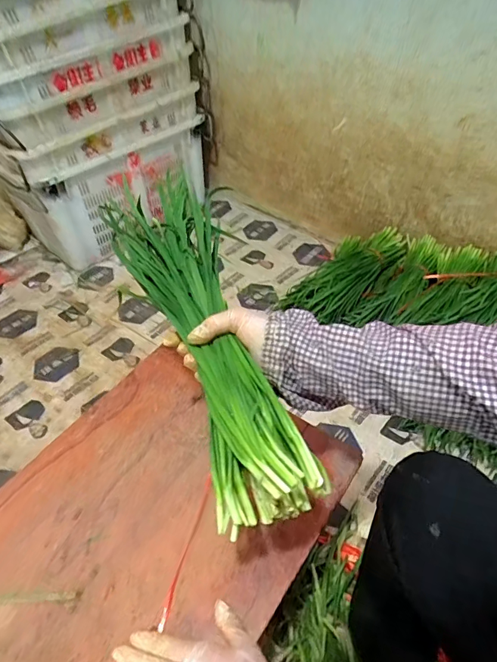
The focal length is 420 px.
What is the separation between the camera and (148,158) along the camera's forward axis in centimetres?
135.2

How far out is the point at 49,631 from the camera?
1.504ft

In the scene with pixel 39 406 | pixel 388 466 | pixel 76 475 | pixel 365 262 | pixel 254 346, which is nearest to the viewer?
pixel 254 346

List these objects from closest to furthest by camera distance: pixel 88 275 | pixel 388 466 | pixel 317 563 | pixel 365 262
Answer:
pixel 317 563 < pixel 388 466 < pixel 365 262 < pixel 88 275

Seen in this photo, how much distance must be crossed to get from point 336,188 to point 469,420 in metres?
1.064

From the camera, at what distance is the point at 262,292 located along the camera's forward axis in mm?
1363

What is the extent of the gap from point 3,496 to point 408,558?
52.3cm

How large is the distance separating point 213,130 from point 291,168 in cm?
32.9

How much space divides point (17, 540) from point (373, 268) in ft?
3.365

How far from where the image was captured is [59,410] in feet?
3.548

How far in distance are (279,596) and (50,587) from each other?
0.263 m

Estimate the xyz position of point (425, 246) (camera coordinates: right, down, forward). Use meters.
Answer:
(0.510, -0.244, 1.218)

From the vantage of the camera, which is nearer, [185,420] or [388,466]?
[185,420]

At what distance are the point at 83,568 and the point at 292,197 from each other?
1286mm

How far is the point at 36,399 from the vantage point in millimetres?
1105

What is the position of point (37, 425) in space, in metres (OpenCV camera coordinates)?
(-0.522, 0.236, 1.051)

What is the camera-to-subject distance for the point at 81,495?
1.870 feet

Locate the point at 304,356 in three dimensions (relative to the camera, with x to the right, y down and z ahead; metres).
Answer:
(0.057, 0.026, 0.433)

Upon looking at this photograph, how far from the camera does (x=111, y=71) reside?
3.666 feet

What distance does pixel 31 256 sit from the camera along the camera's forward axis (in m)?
1.490

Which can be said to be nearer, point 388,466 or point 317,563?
point 317,563

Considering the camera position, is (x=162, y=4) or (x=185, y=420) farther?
(x=162, y=4)

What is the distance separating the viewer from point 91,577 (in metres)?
0.499
